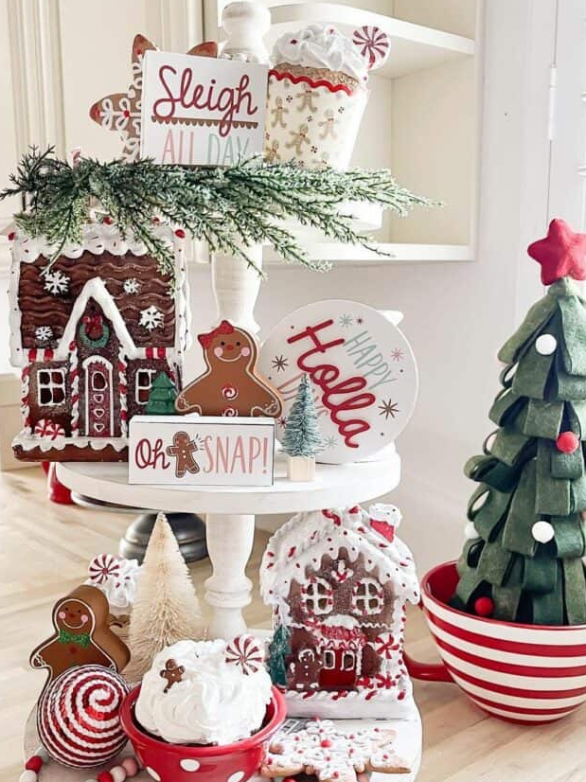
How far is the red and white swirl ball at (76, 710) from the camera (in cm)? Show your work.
Edge pixels: (83, 665), (83, 769)
True span: about 9.9 cm
Span in the image = 769 - 665 = 104 px
Focal length: about 820 px
Distance = focal length * true span / span in the image = 820 * 9.9 / 104 = 78.1 cm
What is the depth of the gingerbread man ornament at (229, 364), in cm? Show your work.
Edge pixels: (177, 399), (281, 399)
True span: about 9.4 cm
Span in the image = 281 - 177 = 104 px
Distance = focal length * true span / span in the image = 820 * 9.4 / 104 = 74.1 cm
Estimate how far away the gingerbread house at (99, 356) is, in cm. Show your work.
Edge pixels: (99, 222), (99, 461)
True span: about 22.8 cm
Span in the image = 461 - 222 = 239 px
Distance = focal length * true span / span in the image = 820 * 22.8 / 239 = 78.2 cm
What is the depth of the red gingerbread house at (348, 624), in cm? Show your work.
Edge pixels: (346, 508), (346, 719)
True span: about 22.2 cm
Span in the image = 719 - 508 = 211 px
Distance = focal length * true span / span in the image = 820 * 22.2 / 211 = 86.3 cm
